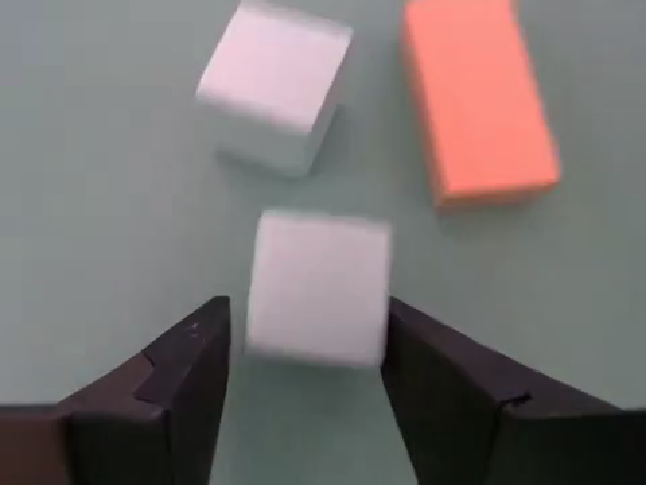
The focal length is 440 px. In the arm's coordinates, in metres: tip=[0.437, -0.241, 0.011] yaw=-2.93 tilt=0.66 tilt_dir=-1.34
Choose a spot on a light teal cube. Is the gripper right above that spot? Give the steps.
Light teal cube: pixel (319, 286)
Going straight down, the gripper lands at: (302, 322)
Offset right in the picture ≈ 0.002 m
Offset up in the picture ≈ 0.007 m
Picture right, in the arm's axes = (cos(yaw), sin(yaw)) = (cos(-2.93), sin(-2.93)) = (-0.978, -0.210)
Picture up, in the arm's axes = (-sin(yaw), cos(yaw)) = (0.210, -0.978)
Move = offset right · picture right + offset up · picture up = 0.002 · (-0.978, -0.210) + 0.007 · (0.210, -0.978) = (0.000, -0.007) m
New position = tip + move = (0.437, -0.241) + (0.000, -0.007) = (0.437, -0.248) m
Distance to move = √(0.000² + (-0.007)²) = 0.007 m
Lined up (within 0.02 m)? 0.007 < 0.02, so yes
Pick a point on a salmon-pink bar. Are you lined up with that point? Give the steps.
Salmon-pink bar: pixel (479, 93)
Going straight down, the gripper lands at: (302, 322)
Offset right in the picture ≈ 0.050 m
Offset up in the picture ≈ 0.061 m
Picture right, in the arm's axes = (cos(yaw), sin(yaw)) = (cos(-2.93), sin(-2.93)) = (-0.978, -0.210)
Picture up, in the arm's axes = (-sin(yaw), cos(yaw)) = (0.210, -0.978)
Move = offset right · picture right + offset up · picture up = 0.050 · (-0.978, -0.210) + 0.061 · (0.210, -0.978) = (-0.036, -0.070) m
New position = tip + move = (0.437, -0.241) + (-0.036, -0.070) = (0.401, -0.311) m
Distance to move = √((-0.036)² + (-0.070)²) = 0.079 m
Lined up (within 0.02 m)? 0.079 ≥ 0.02, so no
